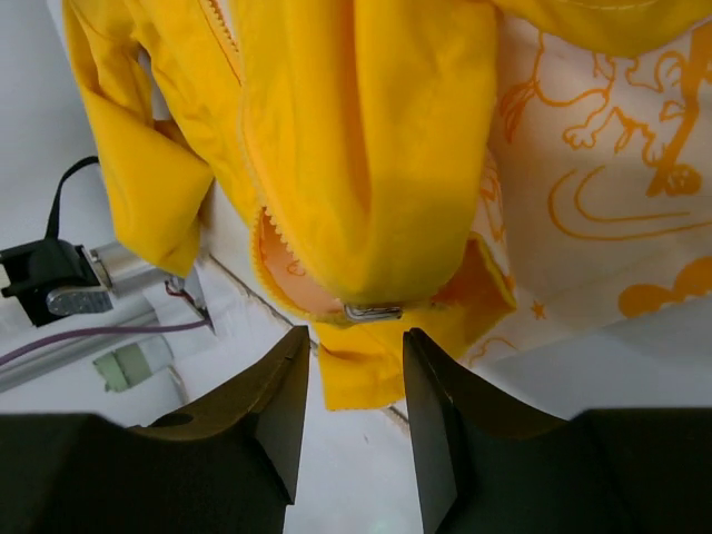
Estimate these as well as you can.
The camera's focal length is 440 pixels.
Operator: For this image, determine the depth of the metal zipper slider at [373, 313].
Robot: Roughly 12.9cm.
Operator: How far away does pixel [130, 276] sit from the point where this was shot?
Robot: Roughly 50.6cm from the viewpoint.
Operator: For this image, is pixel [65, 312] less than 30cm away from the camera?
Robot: nope
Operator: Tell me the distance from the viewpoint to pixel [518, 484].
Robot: Roughly 5.1cm.
